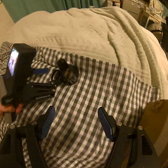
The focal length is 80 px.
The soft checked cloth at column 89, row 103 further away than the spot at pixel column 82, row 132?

Yep.

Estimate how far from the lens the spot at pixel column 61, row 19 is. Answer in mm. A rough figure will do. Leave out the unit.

366

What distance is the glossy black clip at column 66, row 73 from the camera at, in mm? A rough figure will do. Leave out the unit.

210

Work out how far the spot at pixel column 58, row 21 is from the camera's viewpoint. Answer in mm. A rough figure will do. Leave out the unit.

360

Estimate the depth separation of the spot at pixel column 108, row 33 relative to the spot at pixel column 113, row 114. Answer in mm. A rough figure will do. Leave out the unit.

81

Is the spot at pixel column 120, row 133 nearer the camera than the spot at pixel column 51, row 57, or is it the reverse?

spot at pixel column 120, row 133

